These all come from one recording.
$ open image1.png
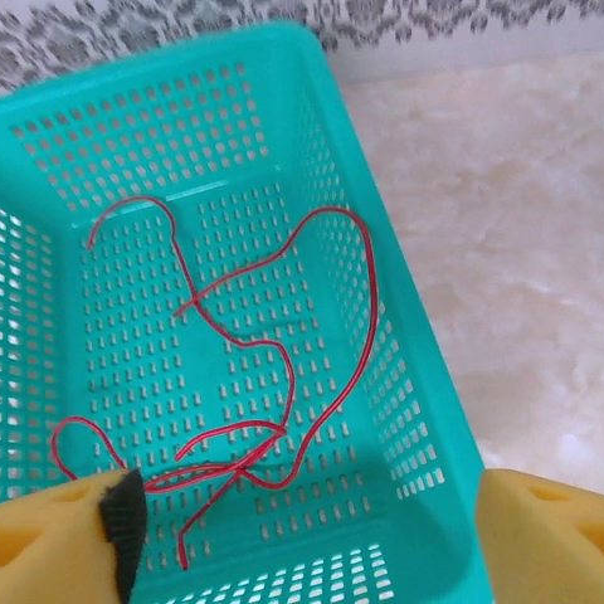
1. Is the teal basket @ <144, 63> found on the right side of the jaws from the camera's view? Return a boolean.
false
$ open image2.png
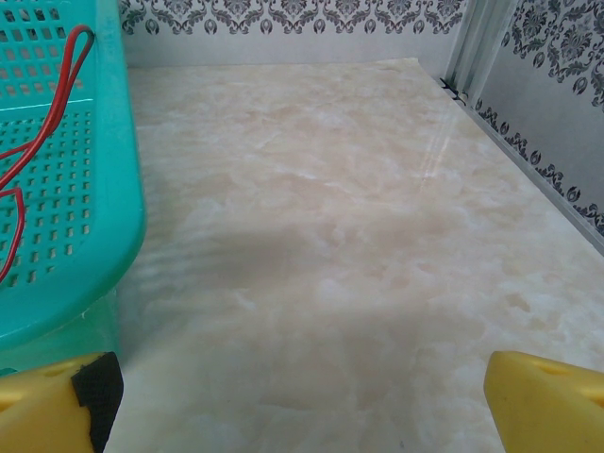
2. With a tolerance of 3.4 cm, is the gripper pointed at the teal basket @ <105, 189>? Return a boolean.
false
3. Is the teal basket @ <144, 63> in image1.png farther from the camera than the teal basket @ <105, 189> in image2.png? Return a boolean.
true
